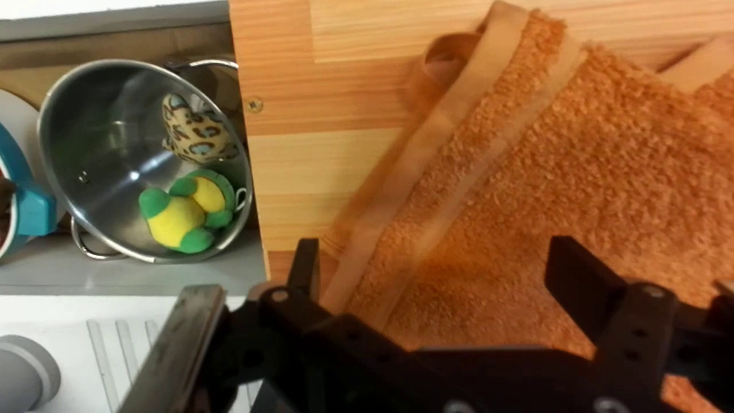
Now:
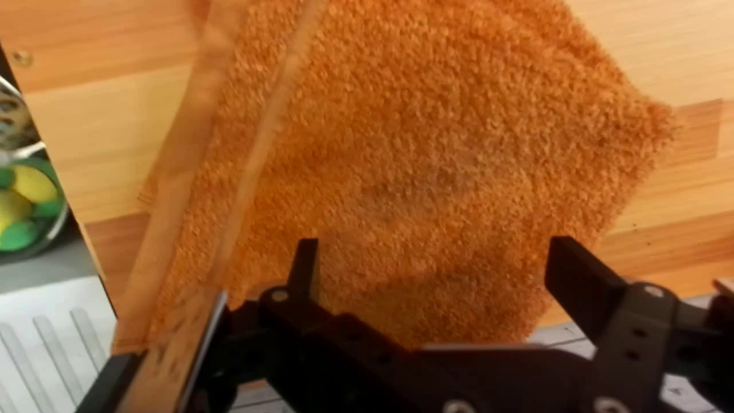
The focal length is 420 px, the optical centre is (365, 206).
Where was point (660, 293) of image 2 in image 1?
on the gripper
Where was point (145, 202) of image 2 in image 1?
[330, 245]
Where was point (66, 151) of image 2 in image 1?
[270, 188]
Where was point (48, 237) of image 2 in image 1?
[218, 248]
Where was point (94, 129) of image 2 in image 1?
[298, 173]
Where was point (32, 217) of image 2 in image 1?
[204, 225]
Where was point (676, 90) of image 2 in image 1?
out of view
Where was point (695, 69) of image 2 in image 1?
out of view
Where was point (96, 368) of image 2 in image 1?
hidden
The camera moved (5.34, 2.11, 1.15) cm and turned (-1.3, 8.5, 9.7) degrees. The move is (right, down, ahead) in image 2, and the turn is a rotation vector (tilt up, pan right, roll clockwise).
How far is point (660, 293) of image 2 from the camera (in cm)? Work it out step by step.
Same point in image 1: it moves with the camera, so can't triangulate
Estimated depth ≈ 11.2 cm
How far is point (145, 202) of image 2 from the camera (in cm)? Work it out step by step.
Same point in image 1: (330, 245)
Lens distortion: small
Without the rotation = (330, 245) rotated by (1.3, -8.5, -9.7) degrees = (273, 247)
Parallax in x = 273 - 145 = 128 px
Pixels from centre = 273 - 365 = -92 px
Depth = (focal length · move right - pixels from centre · move ahead) / parallax = (420 · 5.34 - (-92) · 1.15) / 128 = (2242.8 - (-105.8)) / 128 = 2348.6 / 128 = 18.3 cm
